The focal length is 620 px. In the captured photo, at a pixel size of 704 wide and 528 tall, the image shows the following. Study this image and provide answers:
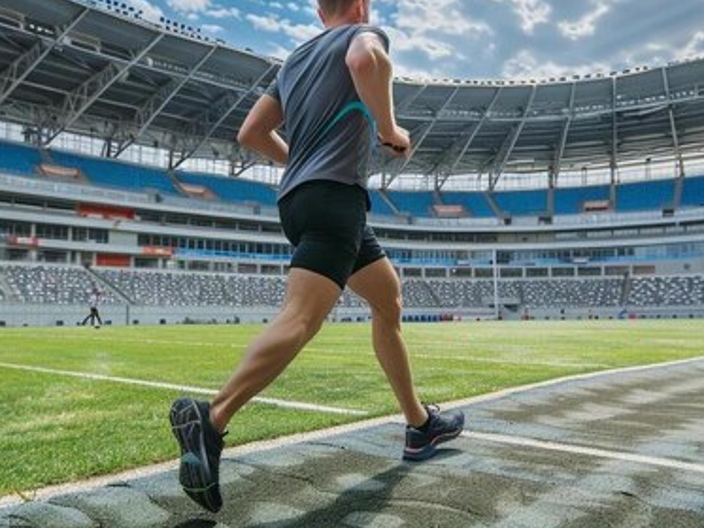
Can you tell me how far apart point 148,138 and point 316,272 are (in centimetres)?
5854

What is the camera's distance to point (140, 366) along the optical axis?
7702 mm

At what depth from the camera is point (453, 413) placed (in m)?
2.98

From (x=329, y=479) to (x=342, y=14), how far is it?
196 centimetres

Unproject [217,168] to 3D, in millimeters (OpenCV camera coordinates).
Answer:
(-13828, -9884, 62577)

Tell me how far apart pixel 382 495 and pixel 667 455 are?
146 centimetres

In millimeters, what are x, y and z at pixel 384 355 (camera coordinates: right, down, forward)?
(147, 422, 2922)

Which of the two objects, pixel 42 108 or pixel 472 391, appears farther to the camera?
pixel 42 108

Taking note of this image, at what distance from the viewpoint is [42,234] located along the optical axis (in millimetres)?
46687

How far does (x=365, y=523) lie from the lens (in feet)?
6.32

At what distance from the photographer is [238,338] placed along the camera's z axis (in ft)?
59.8

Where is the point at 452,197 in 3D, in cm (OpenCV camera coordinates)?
(1166, -797, 7207)

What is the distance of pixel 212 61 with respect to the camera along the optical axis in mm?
44748

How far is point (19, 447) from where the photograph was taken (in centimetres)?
292

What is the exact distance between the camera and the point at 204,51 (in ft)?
141

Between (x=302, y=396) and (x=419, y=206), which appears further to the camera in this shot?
(x=419, y=206)

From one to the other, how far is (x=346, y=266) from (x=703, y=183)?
71.0 metres

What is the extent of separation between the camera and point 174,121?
54525 mm

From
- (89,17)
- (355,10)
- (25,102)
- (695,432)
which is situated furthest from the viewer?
(25,102)

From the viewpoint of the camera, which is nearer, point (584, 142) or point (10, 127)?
point (10, 127)

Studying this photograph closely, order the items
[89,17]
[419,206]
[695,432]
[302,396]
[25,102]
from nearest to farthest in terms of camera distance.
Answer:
[695,432]
[302,396]
[89,17]
[25,102]
[419,206]

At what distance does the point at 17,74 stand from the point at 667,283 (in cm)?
5811

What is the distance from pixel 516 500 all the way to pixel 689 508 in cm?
55
